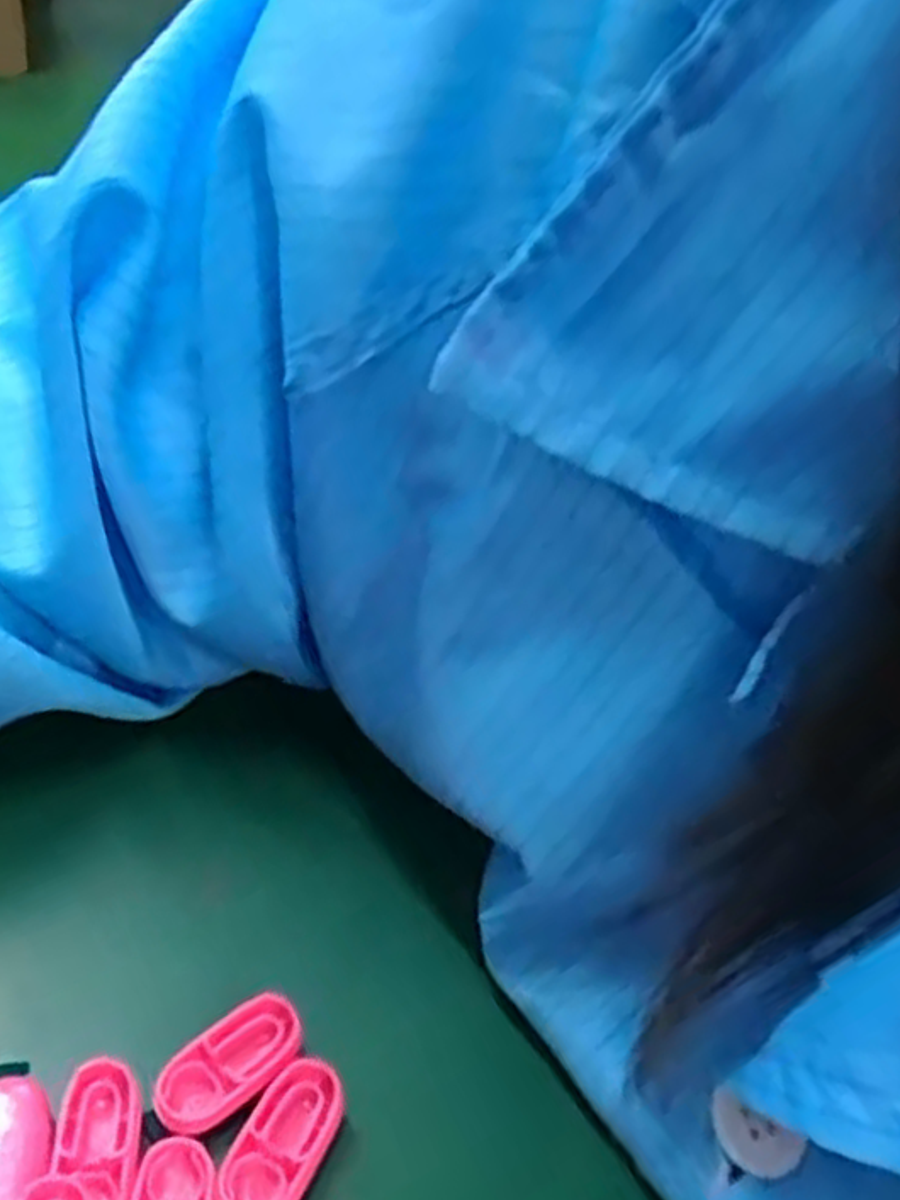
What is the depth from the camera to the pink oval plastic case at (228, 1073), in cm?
23.2
